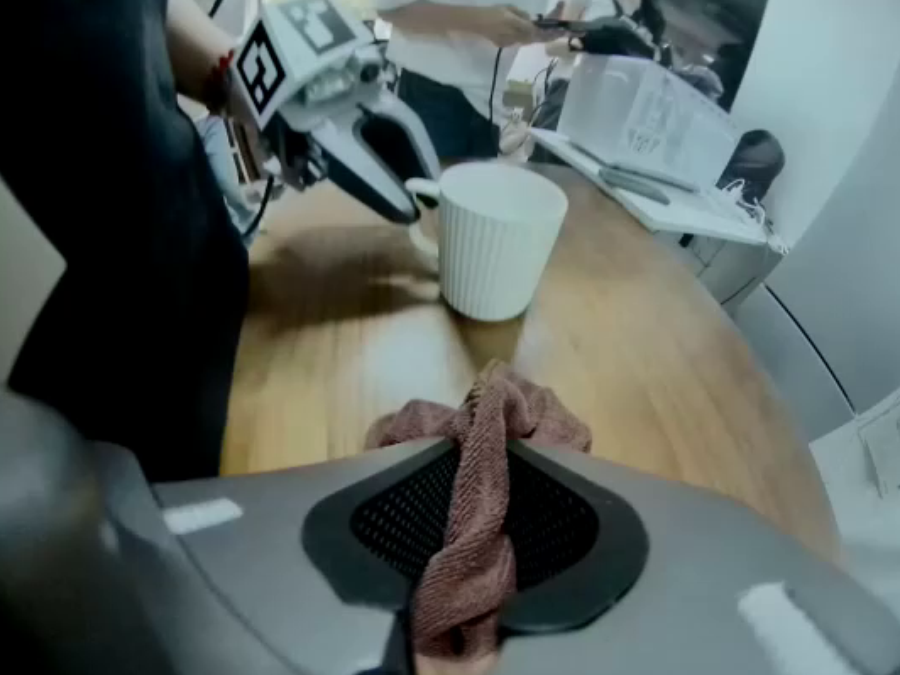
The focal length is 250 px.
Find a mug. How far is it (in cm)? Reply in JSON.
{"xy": [482, 283], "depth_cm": 18.6}
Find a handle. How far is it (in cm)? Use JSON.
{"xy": [418, 186], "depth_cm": 18.8}
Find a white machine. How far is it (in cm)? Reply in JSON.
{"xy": [354, 115], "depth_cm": 15.5}
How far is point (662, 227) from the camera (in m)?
0.394
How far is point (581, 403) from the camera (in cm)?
18.0
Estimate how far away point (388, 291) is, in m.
0.224
